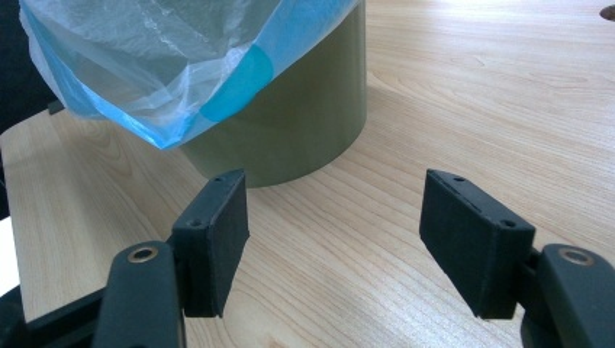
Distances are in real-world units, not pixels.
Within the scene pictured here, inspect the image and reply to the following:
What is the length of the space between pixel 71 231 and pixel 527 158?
0.333 m

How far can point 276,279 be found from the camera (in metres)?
0.176

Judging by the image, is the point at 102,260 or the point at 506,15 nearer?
the point at 102,260

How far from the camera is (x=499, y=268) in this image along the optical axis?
0.229ft

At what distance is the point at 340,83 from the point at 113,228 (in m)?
0.199

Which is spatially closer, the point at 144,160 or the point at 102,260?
the point at 102,260

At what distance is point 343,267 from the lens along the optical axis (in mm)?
172

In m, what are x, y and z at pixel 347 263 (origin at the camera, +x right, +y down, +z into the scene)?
(0.022, 0.049, 0.173)

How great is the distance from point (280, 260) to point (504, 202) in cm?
13.2

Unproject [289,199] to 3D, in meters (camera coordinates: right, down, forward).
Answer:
(-0.012, 0.018, 0.218)

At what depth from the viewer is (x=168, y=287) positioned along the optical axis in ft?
0.177

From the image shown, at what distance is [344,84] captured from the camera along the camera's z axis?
20.8 cm

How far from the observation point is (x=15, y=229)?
0.267 meters

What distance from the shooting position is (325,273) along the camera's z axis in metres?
0.172

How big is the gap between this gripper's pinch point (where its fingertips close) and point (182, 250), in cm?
5.8

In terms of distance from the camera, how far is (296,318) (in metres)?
0.158

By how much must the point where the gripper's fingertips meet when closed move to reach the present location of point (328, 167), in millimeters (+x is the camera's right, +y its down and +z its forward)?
(7, -11, 119)

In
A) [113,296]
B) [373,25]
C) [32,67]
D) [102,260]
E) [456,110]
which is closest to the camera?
[113,296]

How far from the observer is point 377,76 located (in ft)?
1.015

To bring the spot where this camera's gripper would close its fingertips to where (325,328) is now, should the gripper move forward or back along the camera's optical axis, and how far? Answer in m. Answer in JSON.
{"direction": "forward", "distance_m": 0.039}

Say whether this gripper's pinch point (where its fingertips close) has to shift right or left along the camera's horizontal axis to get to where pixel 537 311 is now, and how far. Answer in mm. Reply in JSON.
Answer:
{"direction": "right", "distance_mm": 38}

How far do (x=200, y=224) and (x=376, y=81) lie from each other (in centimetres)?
26.9

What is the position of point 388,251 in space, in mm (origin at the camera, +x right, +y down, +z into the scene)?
(44, 43, 173)

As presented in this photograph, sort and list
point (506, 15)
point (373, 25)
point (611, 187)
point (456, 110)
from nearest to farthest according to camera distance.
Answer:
point (611, 187), point (456, 110), point (506, 15), point (373, 25)

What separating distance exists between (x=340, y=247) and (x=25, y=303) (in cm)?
20.9

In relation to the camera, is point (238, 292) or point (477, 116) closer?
point (238, 292)

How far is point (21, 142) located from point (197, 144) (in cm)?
34.9
